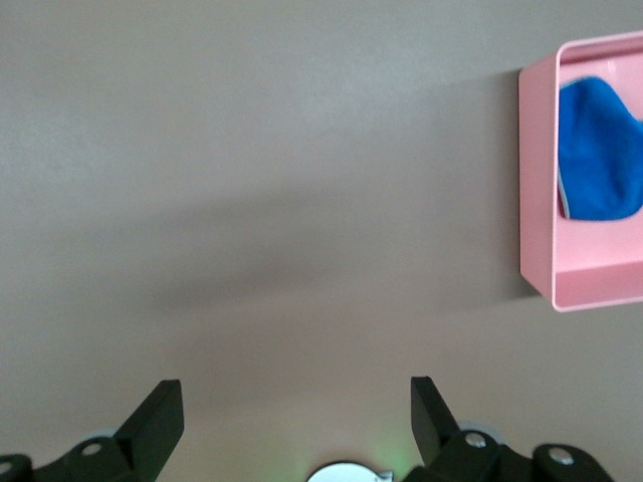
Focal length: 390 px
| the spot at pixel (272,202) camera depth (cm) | 56.0 |
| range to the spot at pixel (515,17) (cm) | 49.9 |
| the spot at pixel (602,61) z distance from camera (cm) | 51.6 |
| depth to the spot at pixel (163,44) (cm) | 50.2 |
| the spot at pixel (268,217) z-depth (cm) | 56.6 |
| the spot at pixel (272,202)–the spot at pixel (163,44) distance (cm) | 24.9 |
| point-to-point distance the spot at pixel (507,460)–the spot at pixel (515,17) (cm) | 56.6 |
